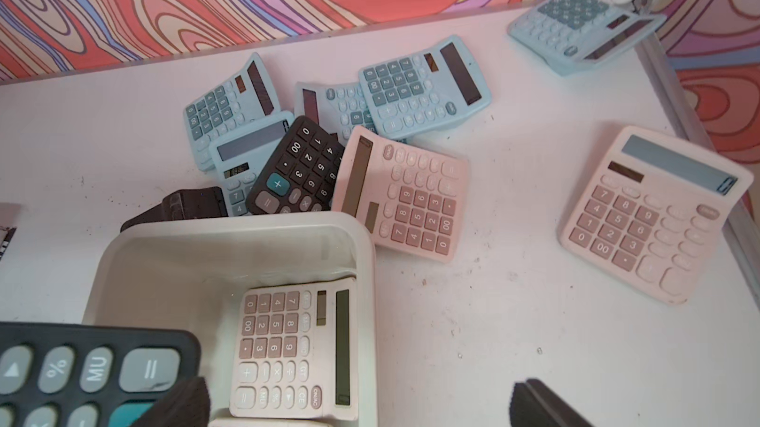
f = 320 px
Imagine walking toward the camera from a point far beyond both objects along its line of sight. Which would you reach first, the black calculator located at x=38, y=390 or the blue calculator located at x=426, y=88?
[A] the black calculator [B] the blue calculator
Answer: [B] the blue calculator
If a gripper meant to grasp the leftmost of the black calculator located at x=38, y=390 or the blue calculator located at x=426, y=88 in the image slipped onto the other one, which did it end up grasping?
[A] the blue calculator [B] the black calculator
Answer: [A] the blue calculator
If image x increased to the left instead, would the x of the blue calculator located at x=426, y=88 minus the x of the black calculator located at x=38, y=390 be negative or positive?
[A] positive [B] negative
Answer: [B] negative
Suppose a laser rangefinder on the camera measures both. Which reflection returns later, the blue calculator located at x=426, y=88 or the black calculator located at x=38, y=390?
[A] the blue calculator [B] the black calculator
Answer: [A] the blue calculator
